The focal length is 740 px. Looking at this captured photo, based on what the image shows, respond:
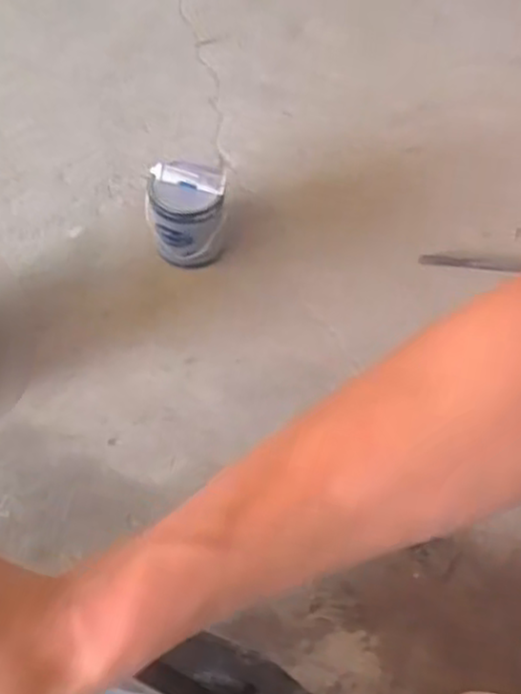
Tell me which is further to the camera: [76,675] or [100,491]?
[100,491]

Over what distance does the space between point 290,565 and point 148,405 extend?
1334 mm

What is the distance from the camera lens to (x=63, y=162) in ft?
6.375

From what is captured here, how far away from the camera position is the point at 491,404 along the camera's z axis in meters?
0.300

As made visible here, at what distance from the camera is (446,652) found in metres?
1.271

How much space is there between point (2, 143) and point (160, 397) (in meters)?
0.771

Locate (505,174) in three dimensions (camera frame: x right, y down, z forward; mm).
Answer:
(631, -430, 2001)

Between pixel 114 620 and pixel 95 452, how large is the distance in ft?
4.080

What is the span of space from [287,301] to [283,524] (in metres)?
1.474

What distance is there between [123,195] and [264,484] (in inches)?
66.13

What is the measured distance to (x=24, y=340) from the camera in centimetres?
158.4

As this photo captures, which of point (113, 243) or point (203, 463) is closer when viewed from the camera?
point (203, 463)

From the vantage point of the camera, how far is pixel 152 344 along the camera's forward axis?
1671 millimetres

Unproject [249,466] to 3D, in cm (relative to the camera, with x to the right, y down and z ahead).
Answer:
(-0.4, 4.8, 29.0)

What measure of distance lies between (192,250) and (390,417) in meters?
1.460

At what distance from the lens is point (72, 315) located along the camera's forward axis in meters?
1.645

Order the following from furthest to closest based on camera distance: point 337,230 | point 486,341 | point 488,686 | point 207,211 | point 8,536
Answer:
point 337,230
point 207,211
point 8,536
point 488,686
point 486,341

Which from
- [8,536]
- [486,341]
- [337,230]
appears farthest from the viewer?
[337,230]

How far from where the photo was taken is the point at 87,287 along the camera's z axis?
66.15 inches

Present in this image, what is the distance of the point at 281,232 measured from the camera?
6.166 feet

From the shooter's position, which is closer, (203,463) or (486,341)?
(486,341)

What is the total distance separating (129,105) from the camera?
2.108 m

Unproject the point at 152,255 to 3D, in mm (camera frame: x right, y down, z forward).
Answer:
(-242, -194, 1756)
